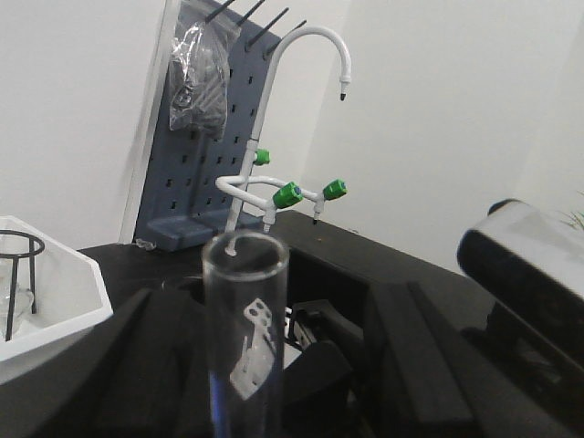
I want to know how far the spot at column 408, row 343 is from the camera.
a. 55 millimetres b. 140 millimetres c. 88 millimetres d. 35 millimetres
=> c. 88 millimetres
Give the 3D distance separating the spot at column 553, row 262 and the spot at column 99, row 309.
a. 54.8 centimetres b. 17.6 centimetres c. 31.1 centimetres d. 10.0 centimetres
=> a. 54.8 centimetres
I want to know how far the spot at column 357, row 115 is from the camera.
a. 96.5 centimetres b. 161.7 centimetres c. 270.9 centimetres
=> b. 161.7 centimetres
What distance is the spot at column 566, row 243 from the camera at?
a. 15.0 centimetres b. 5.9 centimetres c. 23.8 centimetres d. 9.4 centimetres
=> a. 15.0 centimetres
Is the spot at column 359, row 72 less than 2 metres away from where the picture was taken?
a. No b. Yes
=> b. Yes
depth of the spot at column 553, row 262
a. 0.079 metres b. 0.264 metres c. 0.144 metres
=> c. 0.144 metres
